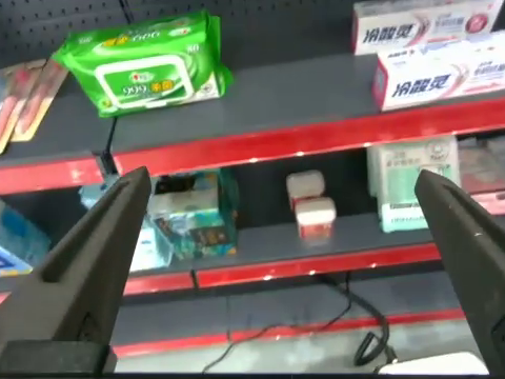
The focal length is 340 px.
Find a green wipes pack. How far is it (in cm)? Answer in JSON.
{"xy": [144, 66], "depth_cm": 42.8}
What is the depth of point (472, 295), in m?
0.09
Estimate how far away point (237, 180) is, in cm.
88.1
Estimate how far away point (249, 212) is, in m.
0.85
